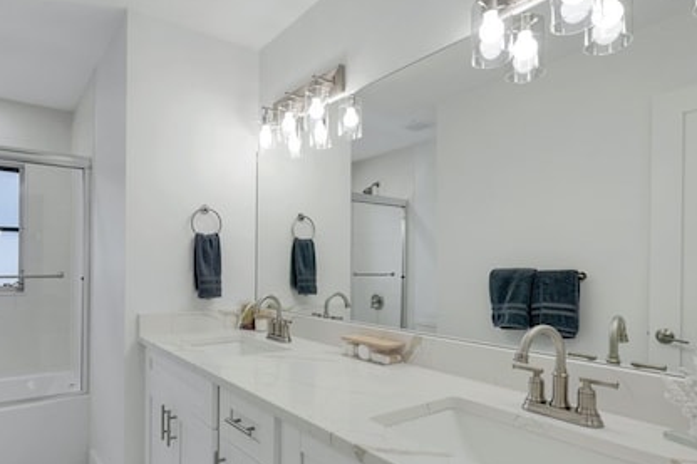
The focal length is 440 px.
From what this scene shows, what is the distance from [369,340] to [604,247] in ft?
2.54

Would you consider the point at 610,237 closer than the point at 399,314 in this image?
Yes

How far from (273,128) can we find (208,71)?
1.54 feet

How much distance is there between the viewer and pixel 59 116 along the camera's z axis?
11.0 ft

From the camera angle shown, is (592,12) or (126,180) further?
(126,180)

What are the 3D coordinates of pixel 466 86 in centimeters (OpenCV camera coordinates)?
(36, -46, 153)

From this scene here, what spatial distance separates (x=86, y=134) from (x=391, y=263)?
2423 millimetres

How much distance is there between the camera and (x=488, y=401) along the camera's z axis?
1.15 metres

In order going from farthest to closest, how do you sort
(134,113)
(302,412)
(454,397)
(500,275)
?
(134,113)
(500,275)
(454,397)
(302,412)

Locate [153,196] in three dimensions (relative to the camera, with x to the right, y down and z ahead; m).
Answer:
(-0.96, -0.17, 2.05)

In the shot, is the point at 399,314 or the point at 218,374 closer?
the point at 218,374

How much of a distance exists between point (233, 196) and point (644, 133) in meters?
1.77

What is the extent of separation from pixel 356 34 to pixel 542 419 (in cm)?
163

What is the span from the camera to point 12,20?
2071 mm

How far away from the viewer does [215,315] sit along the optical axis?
2.19 meters

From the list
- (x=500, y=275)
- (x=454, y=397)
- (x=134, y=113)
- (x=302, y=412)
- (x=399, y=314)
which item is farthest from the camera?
(x=134, y=113)

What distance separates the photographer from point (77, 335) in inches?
102

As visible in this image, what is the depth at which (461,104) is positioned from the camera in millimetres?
1540

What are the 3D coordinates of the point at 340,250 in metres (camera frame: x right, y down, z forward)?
(-0.05, 0.09, 2.04)

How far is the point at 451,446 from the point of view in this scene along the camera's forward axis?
3.60 ft

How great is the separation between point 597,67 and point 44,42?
2618 mm

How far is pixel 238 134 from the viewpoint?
7.87 feet

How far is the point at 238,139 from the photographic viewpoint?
2.39 metres
